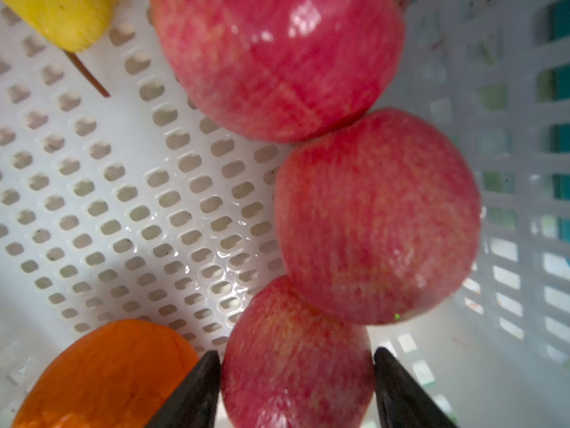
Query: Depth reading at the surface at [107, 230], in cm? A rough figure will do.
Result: 12
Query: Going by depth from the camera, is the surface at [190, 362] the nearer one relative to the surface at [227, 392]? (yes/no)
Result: no
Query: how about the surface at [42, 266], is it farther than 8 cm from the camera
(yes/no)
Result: yes
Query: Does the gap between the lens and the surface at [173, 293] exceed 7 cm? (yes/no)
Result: yes
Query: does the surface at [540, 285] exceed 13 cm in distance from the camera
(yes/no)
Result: no
